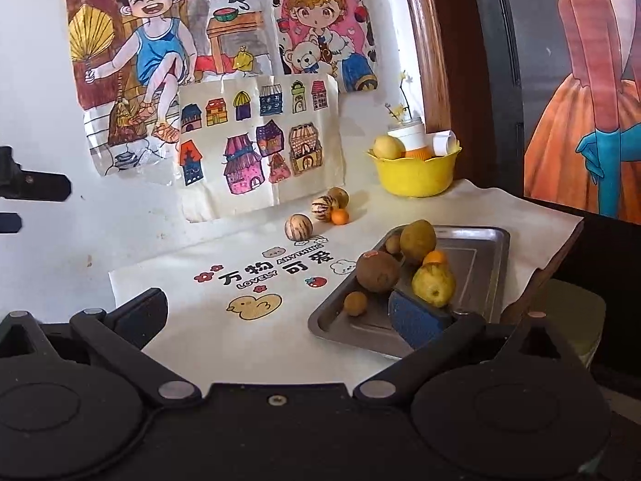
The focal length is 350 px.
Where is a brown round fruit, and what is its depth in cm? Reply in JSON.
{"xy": [377, 271], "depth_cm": 39.9}
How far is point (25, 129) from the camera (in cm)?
46.6
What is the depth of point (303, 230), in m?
0.591
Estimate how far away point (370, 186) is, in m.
0.809
